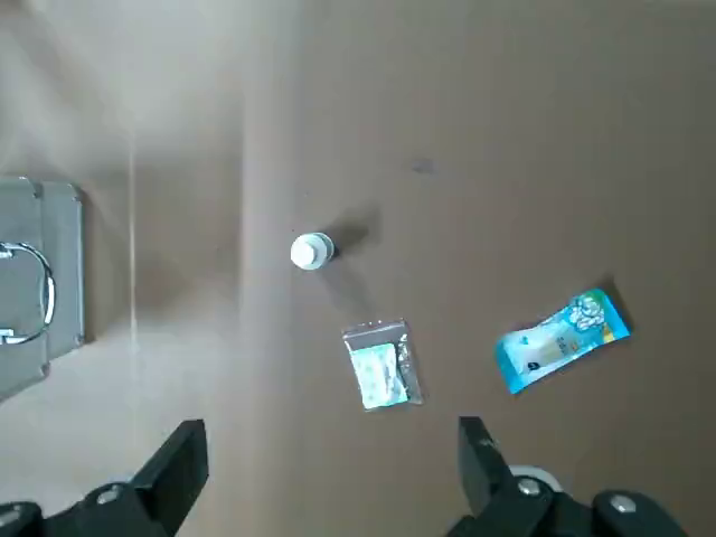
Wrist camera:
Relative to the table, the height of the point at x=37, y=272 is 9.6 cm.
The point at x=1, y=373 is 16.8 cm above the table.
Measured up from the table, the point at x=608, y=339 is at 1.8 cm.
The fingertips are 45.8 cm off the table.
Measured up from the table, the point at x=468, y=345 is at 0.0 cm.
